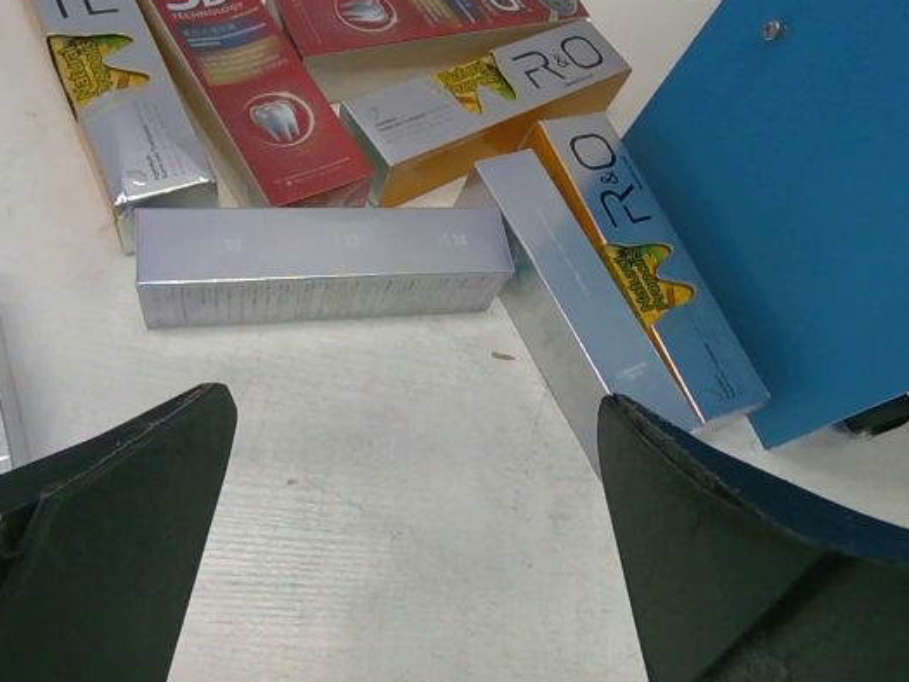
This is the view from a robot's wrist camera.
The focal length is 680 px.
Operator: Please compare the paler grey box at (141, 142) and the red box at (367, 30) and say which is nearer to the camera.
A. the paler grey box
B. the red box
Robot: A.
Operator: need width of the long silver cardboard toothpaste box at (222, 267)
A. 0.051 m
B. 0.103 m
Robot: A.
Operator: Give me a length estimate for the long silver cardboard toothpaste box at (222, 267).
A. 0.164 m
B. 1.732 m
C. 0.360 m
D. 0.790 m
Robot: A.
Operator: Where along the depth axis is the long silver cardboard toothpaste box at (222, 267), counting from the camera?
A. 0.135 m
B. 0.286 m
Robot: B.
